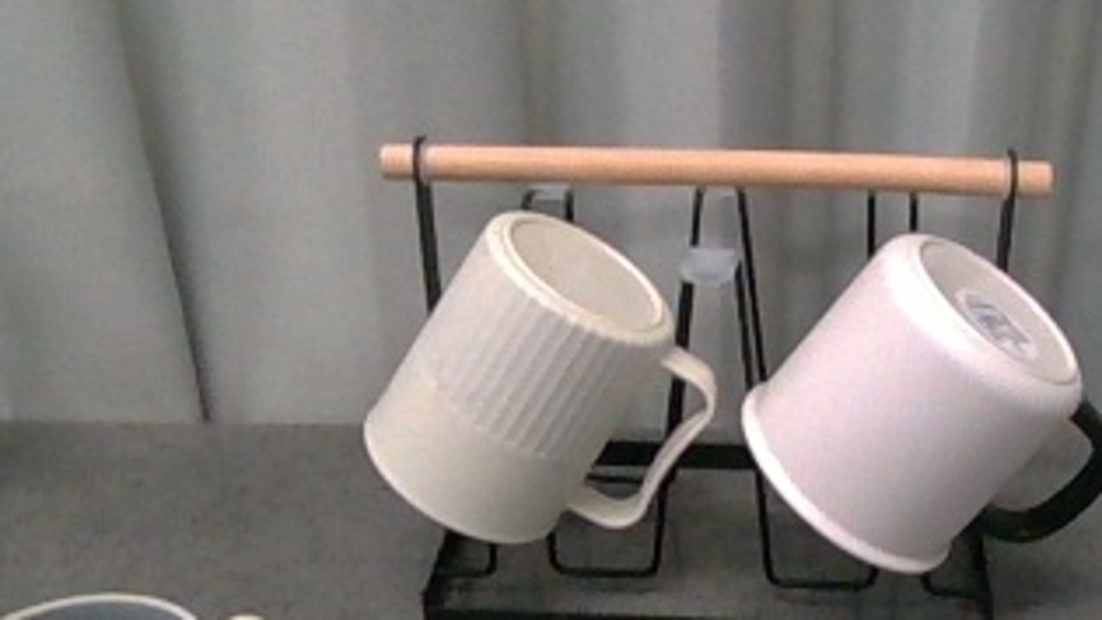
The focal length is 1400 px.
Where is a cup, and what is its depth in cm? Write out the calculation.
Pixel: (547, 334)
Endpoints: (463, 534), (632, 268)
Size in the image = √((632 − 463)² + (534 − 268)²) = 315 px
True size ≈ 11.4 cm
Distance from the camera = focal length × true size ÷ size in the image = 1400 × 11.4 ÷ 315 = 50.7 cm
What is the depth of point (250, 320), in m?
0.69
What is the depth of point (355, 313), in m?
0.68
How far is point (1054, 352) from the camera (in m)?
0.48
